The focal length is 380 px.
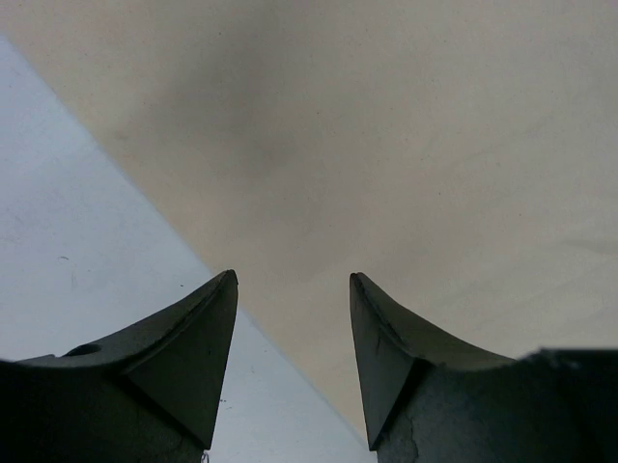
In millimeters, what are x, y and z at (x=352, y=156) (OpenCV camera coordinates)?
(27, -46, 220)

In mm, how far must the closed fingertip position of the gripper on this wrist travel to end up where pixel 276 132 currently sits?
94

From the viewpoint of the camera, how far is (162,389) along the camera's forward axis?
0.245 feet

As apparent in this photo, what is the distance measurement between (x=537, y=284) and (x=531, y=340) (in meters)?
0.06

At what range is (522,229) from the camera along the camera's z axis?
0.859 ft

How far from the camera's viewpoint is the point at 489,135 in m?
0.23

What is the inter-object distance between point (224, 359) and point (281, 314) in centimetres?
14.2

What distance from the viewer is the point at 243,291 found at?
0.833 feet

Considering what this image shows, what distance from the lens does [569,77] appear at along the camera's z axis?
0.22 metres

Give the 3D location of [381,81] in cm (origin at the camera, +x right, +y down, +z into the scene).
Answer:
(4.0, -8.3, 20.2)

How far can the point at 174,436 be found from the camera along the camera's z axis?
0.08 m

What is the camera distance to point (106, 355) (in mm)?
69

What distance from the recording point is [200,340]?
0.10 meters

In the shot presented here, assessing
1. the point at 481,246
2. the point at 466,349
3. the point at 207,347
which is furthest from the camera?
the point at 481,246

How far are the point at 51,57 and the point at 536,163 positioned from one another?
0.28 meters

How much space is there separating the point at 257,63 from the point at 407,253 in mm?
152

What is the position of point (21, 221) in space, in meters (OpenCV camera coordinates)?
(-0.159, -0.008, 0.209)

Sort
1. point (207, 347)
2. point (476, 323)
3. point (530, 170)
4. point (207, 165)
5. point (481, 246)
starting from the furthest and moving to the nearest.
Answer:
point (476, 323) → point (481, 246) → point (530, 170) → point (207, 165) → point (207, 347)

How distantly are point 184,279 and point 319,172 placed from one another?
109 mm

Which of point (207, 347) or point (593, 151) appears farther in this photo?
point (593, 151)

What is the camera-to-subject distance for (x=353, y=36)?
190mm

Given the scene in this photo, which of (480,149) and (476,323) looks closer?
(480,149)

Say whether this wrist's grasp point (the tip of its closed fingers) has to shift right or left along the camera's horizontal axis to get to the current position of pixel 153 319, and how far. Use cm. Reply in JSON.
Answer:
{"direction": "left", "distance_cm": 3.3}

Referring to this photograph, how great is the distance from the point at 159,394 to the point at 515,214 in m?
0.25

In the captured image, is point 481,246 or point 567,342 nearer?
point 481,246

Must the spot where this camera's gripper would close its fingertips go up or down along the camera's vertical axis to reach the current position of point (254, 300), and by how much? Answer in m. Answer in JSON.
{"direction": "down", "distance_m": 0.027}

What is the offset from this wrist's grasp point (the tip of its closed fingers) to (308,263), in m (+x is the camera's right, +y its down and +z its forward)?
(0.006, 0.001, 0.101)
